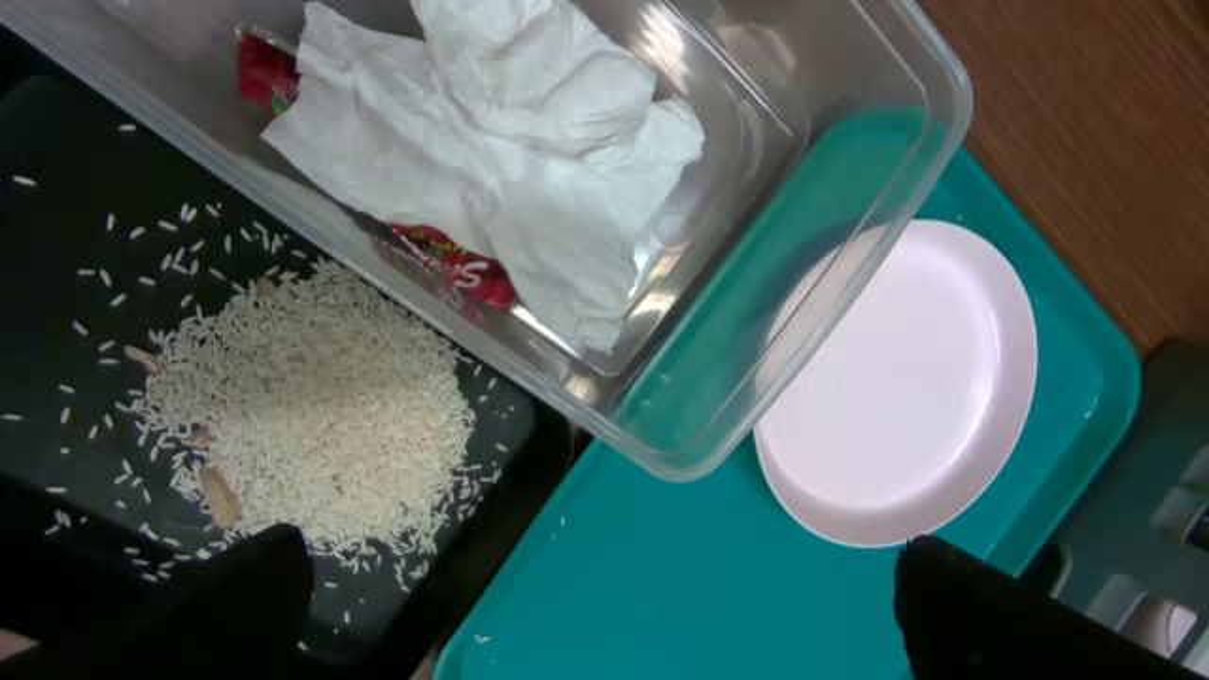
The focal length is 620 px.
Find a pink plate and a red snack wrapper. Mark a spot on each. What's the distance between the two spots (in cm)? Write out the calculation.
Pink plate: at (903, 386), depth ≈ 36.0 cm
Red snack wrapper: at (450, 259), depth ≈ 25.2 cm
Difference across the image ≈ 24.7 cm
Depth difference = 36.0 − 25.2 = 10.8 cm
Total distance = √(difference across the image² + depth difference²) = √(24.7² + 10.8²) = 27.0 cm
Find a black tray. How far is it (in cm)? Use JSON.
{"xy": [114, 246], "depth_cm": 24.4}
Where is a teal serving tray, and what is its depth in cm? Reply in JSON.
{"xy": [758, 586], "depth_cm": 36.4}
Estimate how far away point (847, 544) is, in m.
0.349
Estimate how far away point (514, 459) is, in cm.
30.5
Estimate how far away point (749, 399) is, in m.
0.223
